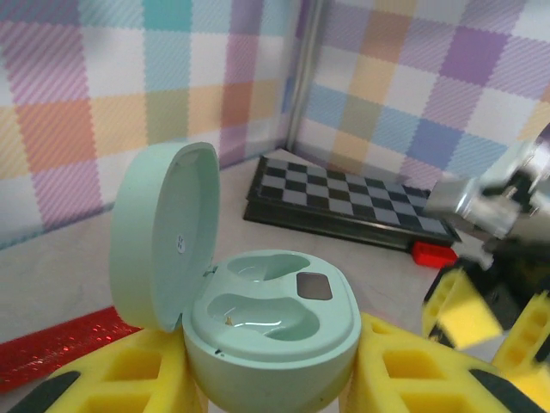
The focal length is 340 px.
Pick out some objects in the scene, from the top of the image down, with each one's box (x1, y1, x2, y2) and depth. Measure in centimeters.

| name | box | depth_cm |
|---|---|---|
| black checkered chessboard | [248, 157, 459, 244] | 60.9 |
| red glittery strip | [0, 307, 140, 392] | 27.8 |

